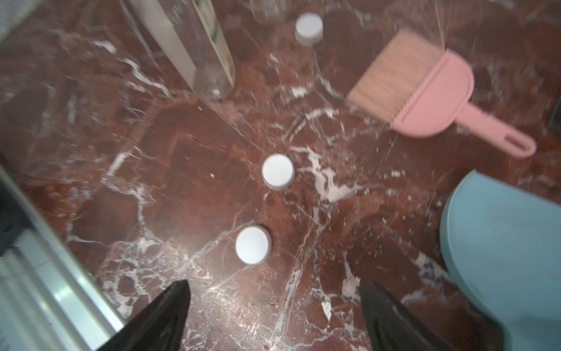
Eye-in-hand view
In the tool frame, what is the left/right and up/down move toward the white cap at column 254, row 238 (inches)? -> The sideways and vertical offset from the gripper's axis to the white cap at column 254, row 238 is 0.9 inches left and 2.7 inches down.
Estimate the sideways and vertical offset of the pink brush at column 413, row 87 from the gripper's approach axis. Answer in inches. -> In gripper coordinates, pointing the fingers straight at the pink brush at column 413, row 87 calls for a shift of 6.8 inches right and 2.8 inches up.
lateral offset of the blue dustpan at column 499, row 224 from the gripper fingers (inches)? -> 9.2 inches right to line up with the blue dustpan at column 499, row 224.
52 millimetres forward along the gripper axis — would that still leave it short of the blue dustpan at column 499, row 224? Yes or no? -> yes
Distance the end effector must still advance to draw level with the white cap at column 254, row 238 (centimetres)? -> Estimated 10.7 centimetres.
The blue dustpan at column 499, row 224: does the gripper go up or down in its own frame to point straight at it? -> To aim directly at the blue dustpan at column 499, row 224, the end effector must shift, in its own frame, down.
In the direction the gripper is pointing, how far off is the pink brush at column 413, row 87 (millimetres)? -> Roughly 207 millimetres ahead of the tips.
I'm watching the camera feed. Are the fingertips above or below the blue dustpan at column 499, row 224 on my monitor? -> The fingertips appear below the blue dustpan at column 499, row 224 in the photo.
